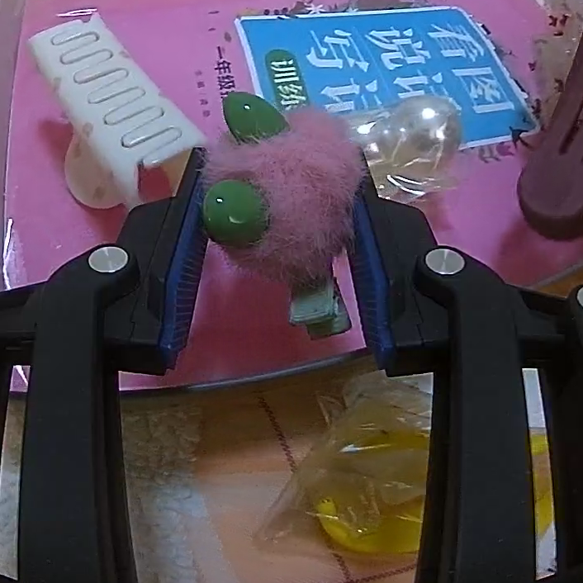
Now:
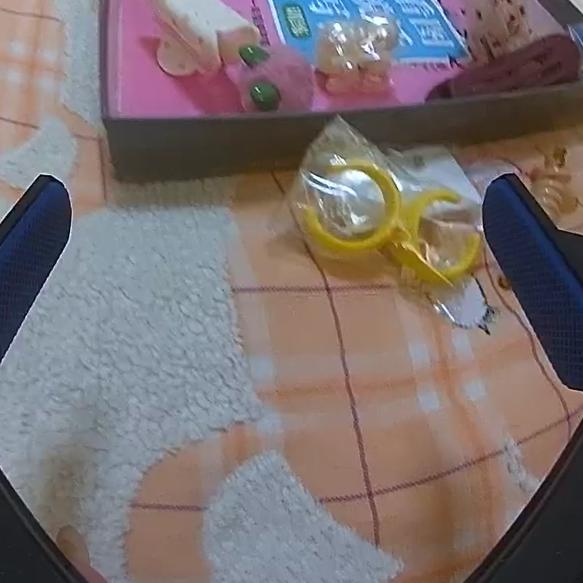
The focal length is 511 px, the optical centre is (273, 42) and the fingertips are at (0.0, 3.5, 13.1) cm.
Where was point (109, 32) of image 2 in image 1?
out of view
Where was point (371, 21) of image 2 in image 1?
[408, 92]
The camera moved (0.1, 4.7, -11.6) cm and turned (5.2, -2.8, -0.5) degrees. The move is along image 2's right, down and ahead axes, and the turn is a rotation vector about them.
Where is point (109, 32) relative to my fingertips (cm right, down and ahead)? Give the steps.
Match in image 1: out of view, so can't triangulate
Depth by eye: about 24.3 cm
Right of the camera: about -8.1 cm
Down from the camera: about -0.5 cm
From the fingertips = (right, down, depth) - fingertips = (-8.1, -0.5, 24.3) - (0.0, 3.5, 13.1) = (-8.1, -4.0, 11.2) cm
If I closed now, would that point be between the fingertips? no
